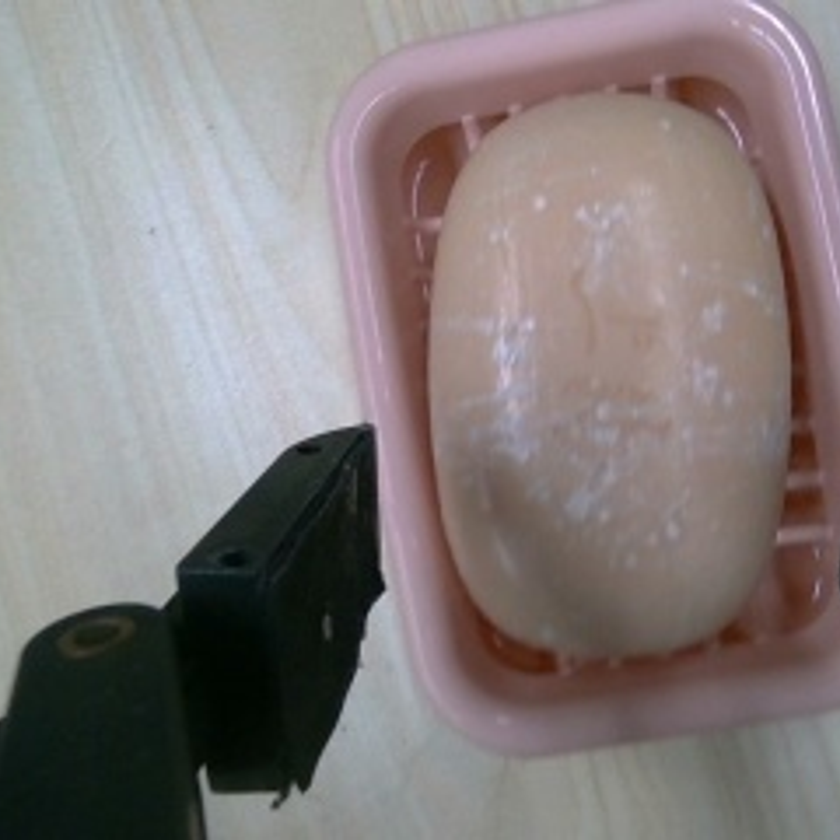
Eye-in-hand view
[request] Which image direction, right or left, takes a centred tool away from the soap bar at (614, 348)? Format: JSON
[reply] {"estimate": "left"}
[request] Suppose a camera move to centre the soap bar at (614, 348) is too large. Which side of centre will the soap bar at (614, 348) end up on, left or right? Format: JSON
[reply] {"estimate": "left"}
